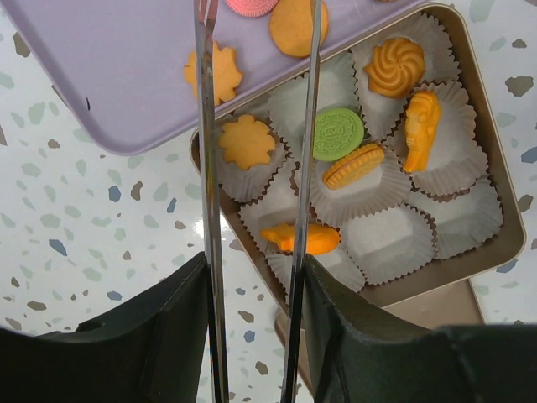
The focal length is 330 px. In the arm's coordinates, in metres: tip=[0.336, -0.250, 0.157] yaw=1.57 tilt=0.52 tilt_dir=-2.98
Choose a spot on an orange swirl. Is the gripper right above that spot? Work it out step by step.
Orange swirl: at (396, 67)
Going straight down, the gripper lands at: (276, 186)
Error right in the image: about 0.084 m
Error up in the image: about 0.089 m
Image right, in the arm's axes = (cos(yaw), sin(yaw)) = (cos(1.57), sin(1.57)) = (0.001, 1.000)
Image up, in the arm's axes = (-sin(yaw), cos(yaw)) = (-1.000, 0.001)
Move = error right * image right + error up * image up = 0.084 * (0.001, 1.000) + 0.089 * (-1.000, 0.001) = (-0.089, 0.084) m
Target = tip + move = (0.336, -0.250) + (-0.089, 0.084) = (0.247, -0.166) m
Distance to move = sqrt((-0.089)^2 + 0.084^2) = 0.122 m
Lined up (within 0.02 m)? 0.122 >= 0.02, so no
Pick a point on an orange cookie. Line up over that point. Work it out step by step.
Orange cookie: at (226, 75)
Going straight down, the gripper lands at: (276, 186)
Error right in the image: about -0.036 m
Error up in the image: about 0.083 m
Image right, in the arm's axes = (cos(yaw), sin(yaw)) = (cos(1.57), sin(1.57)) = (0.001, 1.000)
Image up, in the arm's axes = (-sin(yaw), cos(yaw)) = (-1.000, 0.001)
Move = error right * image right + error up * image up = -0.036 * (0.001, 1.000) + 0.083 * (-1.000, 0.001) = (-0.083, -0.036) m
Target = tip + move = (0.336, -0.250) + (-0.083, -0.036) = (0.253, -0.286) m
Distance to move = sqrt((-0.083)^2 + (-0.036)^2) = 0.090 m
Lined up to begin with (within 0.02 m)? 0.090 >= 0.02, so no
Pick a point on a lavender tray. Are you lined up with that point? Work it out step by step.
Lavender tray: at (114, 56)
Going straight down, the gripper lands at: (276, 186)
Error right in the image: about -0.127 m
Error up in the image: about 0.098 m
Image right, in the arm's axes = (cos(yaw), sin(yaw)) = (cos(1.57), sin(1.57)) = (0.001, 1.000)
Image up, in the arm's axes = (-sin(yaw), cos(yaw)) = (-1.000, 0.001)
Move = error right * image right + error up * image up = -0.127 * (0.001, 1.000) + 0.098 * (-1.000, 0.001) = (-0.098, -0.127) m
Target = tip + move = (0.336, -0.250) + (-0.098, -0.127) = (0.238, -0.377) m
Distance to move = sqrt((-0.098)^2 + (-0.127)^2) = 0.160 m
Lined up (within 0.02 m)? 0.160 >= 0.02, so no
